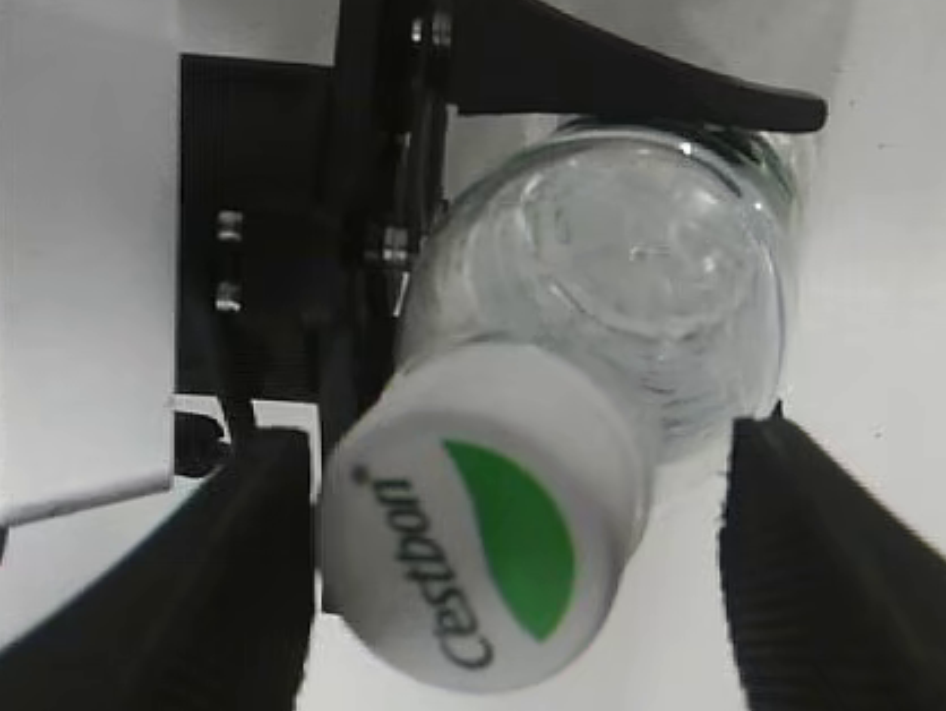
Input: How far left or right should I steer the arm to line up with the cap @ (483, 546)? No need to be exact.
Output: Left by 4 mm.
